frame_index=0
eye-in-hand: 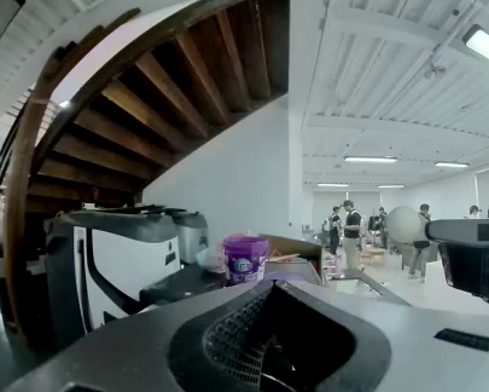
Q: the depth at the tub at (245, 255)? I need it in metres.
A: 0.59
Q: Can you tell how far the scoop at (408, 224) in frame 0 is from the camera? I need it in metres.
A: 0.17
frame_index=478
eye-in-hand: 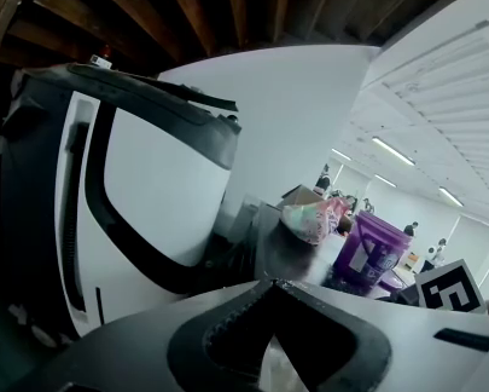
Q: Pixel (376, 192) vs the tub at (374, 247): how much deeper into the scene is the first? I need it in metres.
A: 4.17
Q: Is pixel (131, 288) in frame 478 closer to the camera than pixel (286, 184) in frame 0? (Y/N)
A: Y
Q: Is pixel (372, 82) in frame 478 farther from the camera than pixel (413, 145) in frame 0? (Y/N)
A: N
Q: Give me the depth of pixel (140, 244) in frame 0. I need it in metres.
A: 0.75
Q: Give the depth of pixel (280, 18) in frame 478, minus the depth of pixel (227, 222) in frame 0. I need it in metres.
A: -0.97
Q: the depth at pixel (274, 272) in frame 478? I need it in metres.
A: 0.32
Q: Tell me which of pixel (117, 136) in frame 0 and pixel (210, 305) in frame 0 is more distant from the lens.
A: pixel (117, 136) in frame 0
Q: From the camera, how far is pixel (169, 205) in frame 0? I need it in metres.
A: 2.07
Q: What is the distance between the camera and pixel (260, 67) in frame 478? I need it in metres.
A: 1.35
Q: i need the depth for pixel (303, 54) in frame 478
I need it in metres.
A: 1.28
